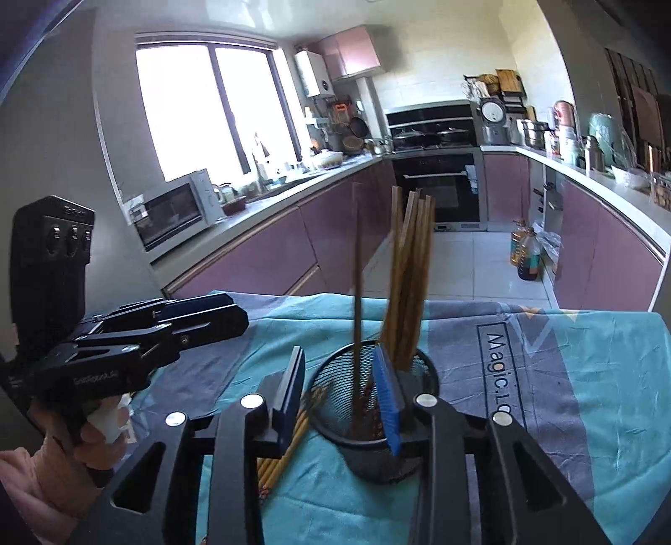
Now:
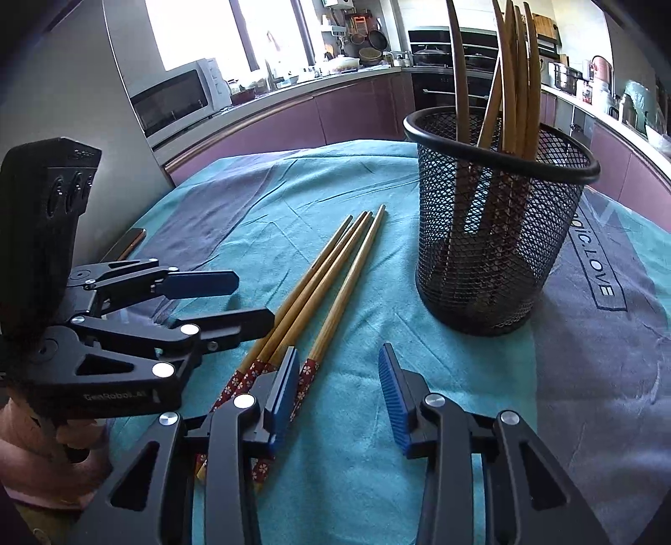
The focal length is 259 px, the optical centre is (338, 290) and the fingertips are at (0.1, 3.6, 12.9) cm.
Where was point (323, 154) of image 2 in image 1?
[293, 315]
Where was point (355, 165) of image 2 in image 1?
[315, 332]
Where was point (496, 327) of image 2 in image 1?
[390, 479]
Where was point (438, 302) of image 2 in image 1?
[350, 463]
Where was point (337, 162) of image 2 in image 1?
[302, 328]
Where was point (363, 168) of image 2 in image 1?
[322, 334]
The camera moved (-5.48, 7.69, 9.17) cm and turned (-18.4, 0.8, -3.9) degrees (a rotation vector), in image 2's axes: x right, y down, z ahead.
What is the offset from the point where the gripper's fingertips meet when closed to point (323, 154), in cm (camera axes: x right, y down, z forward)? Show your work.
In image 1: (293, 315)
Lens distortion: too large to triangulate
Estimated depth: about 29.4 cm
Right of the camera: about -1.8 cm
Down from the camera: about -17.3 cm
Offset = (right, down, depth) - fingertips = (-1.8, -17.3, 29.4) - (0.1, 3.6, 12.9) = (-1.9, -20.9, 16.5) cm
Between the fingers? no
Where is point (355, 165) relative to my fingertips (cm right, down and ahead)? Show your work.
In image 1: (315, 332)
Lens distortion: too large to triangulate
Estimated depth: about 26.2 cm
Right of the camera: about 1.9 cm
Down from the camera: about -13.8 cm
Offset = (right, down, depth) - fingertips = (1.9, -13.8, 26.2) - (0.1, 3.6, 12.9) = (1.8, -17.4, 13.3) cm
Between the fingers? no
